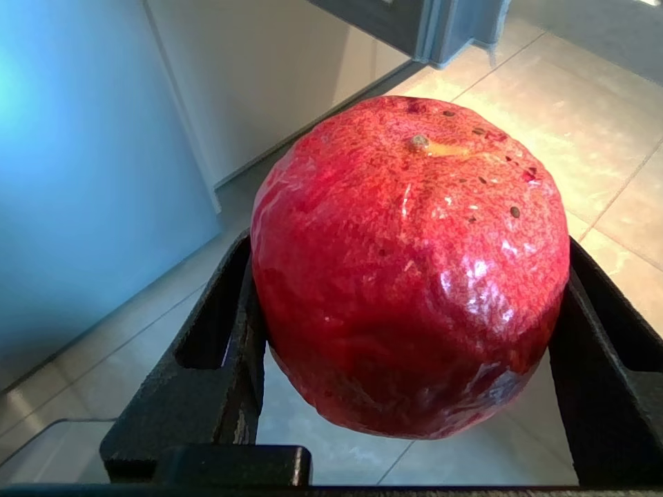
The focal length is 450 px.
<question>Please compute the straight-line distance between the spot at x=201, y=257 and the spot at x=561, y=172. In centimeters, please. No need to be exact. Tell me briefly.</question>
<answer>About 105 cm apart.</answer>
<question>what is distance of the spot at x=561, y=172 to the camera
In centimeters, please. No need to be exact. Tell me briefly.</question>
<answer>129 cm from the camera.</answer>
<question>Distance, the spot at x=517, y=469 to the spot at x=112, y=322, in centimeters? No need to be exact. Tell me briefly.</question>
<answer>Straight line: 94 cm.</answer>
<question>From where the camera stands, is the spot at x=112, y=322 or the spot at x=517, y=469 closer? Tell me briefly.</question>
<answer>Going with the spot at x=517, y=469.</answer>
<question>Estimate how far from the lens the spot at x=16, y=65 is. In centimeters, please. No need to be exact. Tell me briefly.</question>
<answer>Roughly 63 cm.</answer>
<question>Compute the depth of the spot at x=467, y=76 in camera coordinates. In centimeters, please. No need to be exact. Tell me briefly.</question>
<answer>It's about 154 cm away.</answer>
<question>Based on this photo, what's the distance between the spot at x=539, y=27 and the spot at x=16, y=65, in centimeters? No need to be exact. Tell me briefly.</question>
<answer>About 173 cm, straight-line.</answer>
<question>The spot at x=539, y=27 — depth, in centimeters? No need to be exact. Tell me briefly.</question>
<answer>I'd say 168 cm.</answer>
